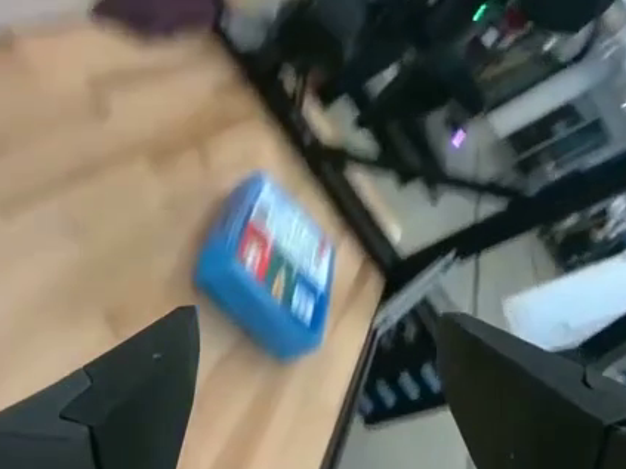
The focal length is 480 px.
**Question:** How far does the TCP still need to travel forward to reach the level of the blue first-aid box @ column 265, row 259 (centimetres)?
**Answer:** That'd be 33.2 cm.

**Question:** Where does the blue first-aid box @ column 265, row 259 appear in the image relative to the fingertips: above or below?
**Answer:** The blue first-aid box @ column 265, row 259 appears above the fingertips in the image.

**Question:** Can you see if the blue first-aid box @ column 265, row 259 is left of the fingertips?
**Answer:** Yes.

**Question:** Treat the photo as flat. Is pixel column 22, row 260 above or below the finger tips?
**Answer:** Pixel column 22, row 260 appears above the finger tips in the photo.

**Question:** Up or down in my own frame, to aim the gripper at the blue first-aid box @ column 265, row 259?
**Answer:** Move down.

